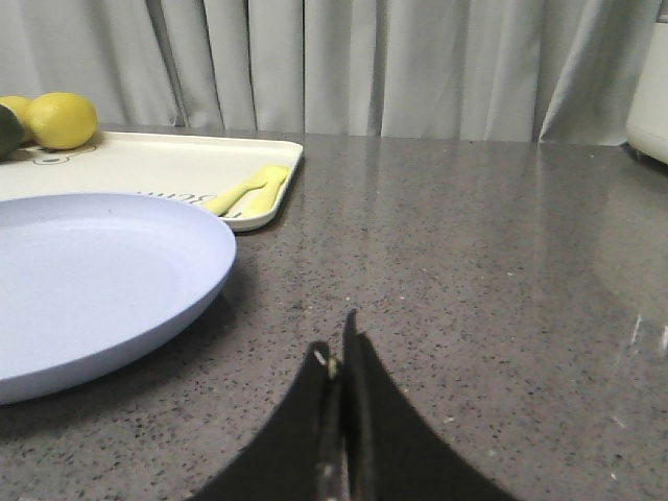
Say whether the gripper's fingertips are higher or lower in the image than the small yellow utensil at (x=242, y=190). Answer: Lower.
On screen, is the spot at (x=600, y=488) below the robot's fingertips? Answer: Yes.
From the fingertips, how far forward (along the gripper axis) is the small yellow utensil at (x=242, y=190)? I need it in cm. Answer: 37.7 centimeters.
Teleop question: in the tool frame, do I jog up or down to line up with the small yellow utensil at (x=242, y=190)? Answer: Down.
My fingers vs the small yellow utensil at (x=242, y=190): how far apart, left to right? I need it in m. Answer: 0.090 meters left.
